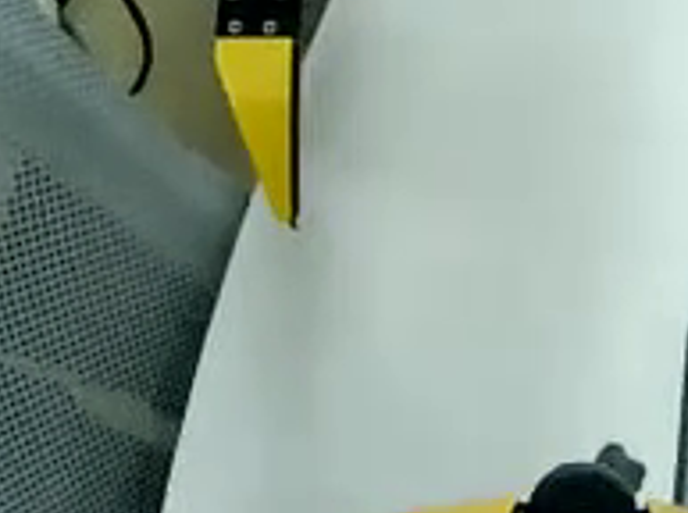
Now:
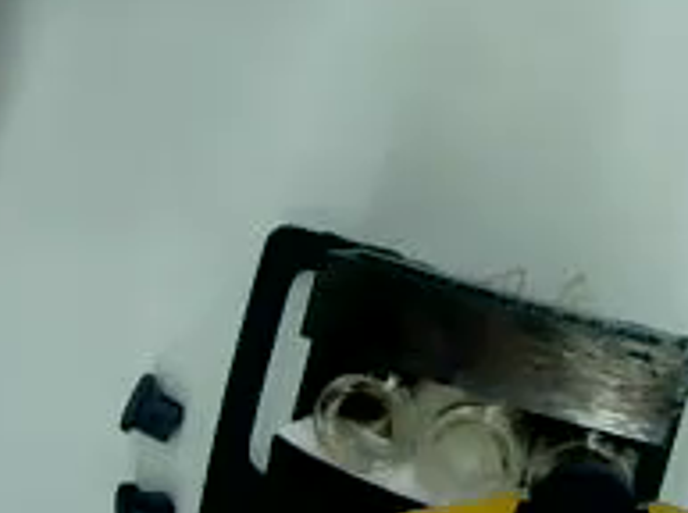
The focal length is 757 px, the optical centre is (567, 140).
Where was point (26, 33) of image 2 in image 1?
[392, 206]
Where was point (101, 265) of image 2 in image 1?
[534, 374]
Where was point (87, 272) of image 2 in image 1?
[520, 382]
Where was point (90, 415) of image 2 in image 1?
hidden
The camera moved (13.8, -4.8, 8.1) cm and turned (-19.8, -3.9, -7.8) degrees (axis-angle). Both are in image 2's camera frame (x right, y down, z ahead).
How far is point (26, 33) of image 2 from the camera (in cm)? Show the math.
In image 1: (392, 206)
Lens distortion: too large to triangulate
Depth by eye: about 20.8 cm
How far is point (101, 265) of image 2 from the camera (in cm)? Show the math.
In image 1: (534, 374)
Lens distortion: too large to triangulate
Depth by eye: about 19.0 cm
